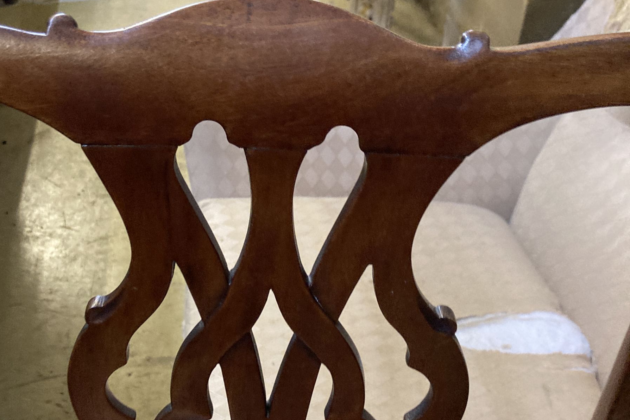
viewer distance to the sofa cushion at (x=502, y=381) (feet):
4.5
